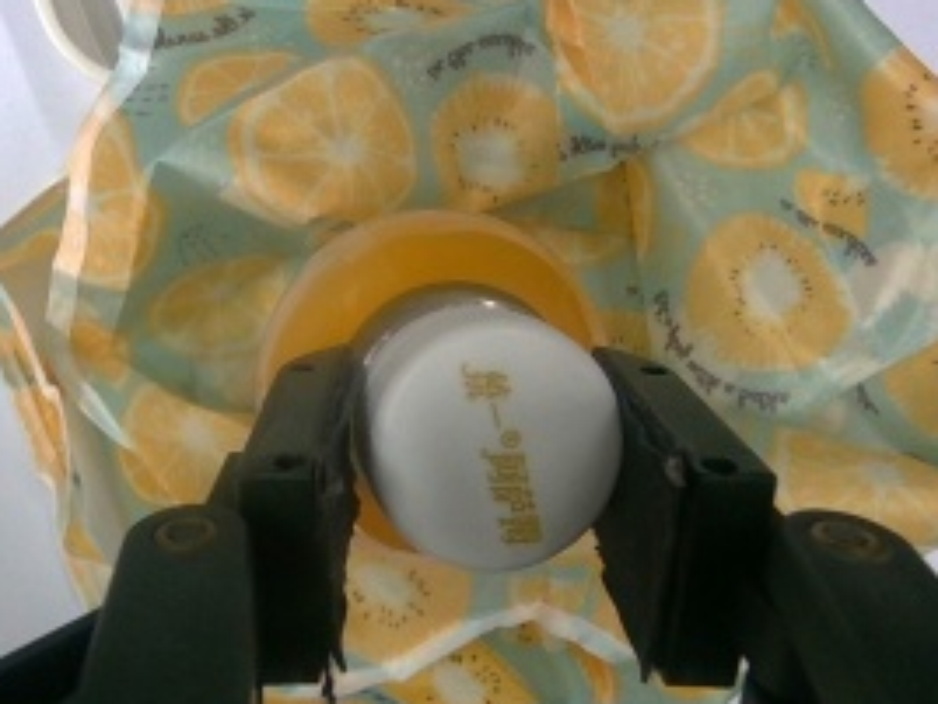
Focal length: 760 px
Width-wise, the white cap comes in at 3.1 cm.
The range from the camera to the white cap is 8.9 cm.
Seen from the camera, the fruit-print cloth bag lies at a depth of 21.4 cm.
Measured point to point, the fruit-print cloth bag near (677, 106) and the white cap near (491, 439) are 16.5 cm apart.
